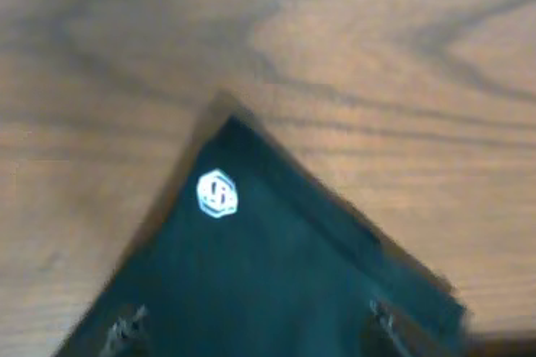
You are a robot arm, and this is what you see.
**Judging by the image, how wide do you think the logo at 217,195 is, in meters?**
0.016 m

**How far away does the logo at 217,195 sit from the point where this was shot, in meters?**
The logo at 217,195 sits about 0.205 m away.

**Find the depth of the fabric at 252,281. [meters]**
Close to 0.203 m.

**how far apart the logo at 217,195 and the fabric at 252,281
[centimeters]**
roughly 4.0 cm

